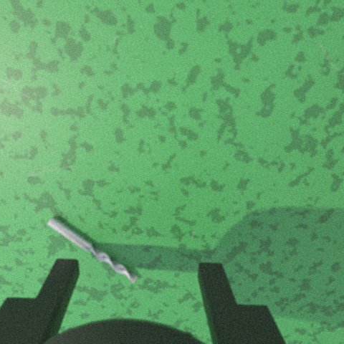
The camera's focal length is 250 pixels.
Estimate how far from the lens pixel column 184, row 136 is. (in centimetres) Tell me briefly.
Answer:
Relative to the camera, pixel column 184, row 136 sits at a depth of 12.3 cm.
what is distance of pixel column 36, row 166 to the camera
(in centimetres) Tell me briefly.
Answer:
The distance from the camera to pixel column 36, row 166 is 12.4 cm.
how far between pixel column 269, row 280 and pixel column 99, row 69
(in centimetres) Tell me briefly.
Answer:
Measured point to point, pixel column 269, row 280 and pixel column 99, row 69 are 15.2 cm apart.
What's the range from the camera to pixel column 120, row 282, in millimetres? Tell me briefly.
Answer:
Measured from the camera, pixel column 120, row 282 is 155 mm away.
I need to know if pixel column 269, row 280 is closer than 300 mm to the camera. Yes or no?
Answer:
Yes.
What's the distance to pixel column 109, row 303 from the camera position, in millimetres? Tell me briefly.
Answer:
Measured from the camera, pixel column 109, row 303 is 161 mm away.
